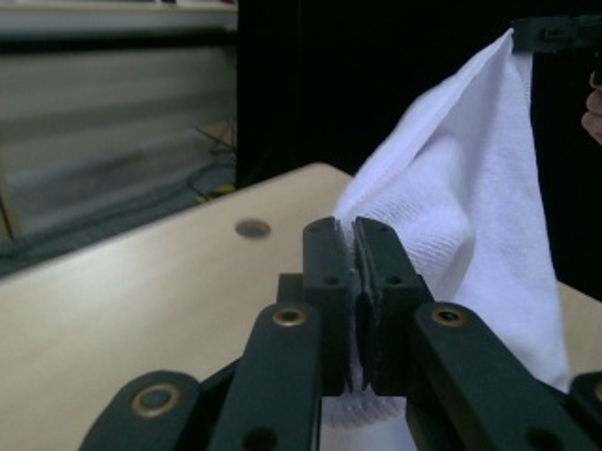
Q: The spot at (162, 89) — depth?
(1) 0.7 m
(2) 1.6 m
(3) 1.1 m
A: 2
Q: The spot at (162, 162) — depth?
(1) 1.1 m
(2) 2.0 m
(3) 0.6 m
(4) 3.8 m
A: 2
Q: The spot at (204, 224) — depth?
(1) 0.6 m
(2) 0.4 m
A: 1
